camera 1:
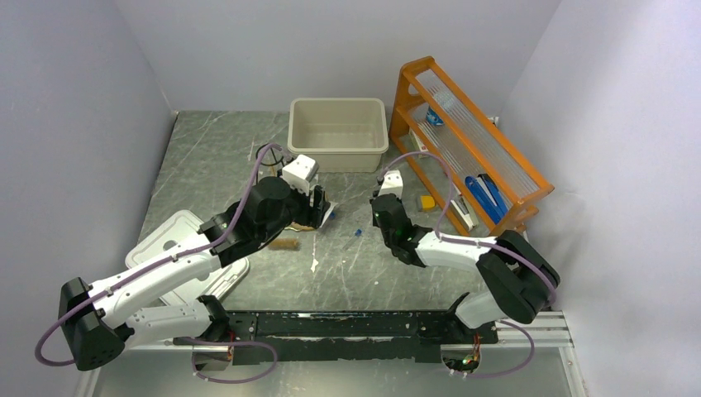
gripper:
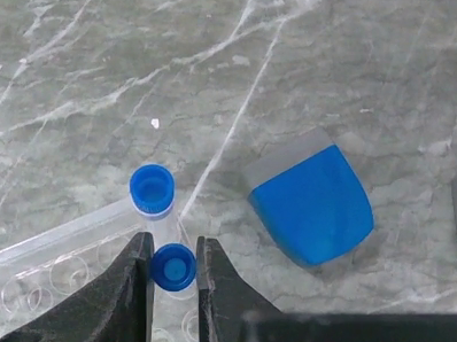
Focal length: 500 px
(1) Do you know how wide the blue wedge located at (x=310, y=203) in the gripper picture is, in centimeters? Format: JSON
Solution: {"result_cm": 4.6}
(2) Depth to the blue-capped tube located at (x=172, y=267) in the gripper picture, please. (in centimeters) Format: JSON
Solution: {"result_cm": 13.8}
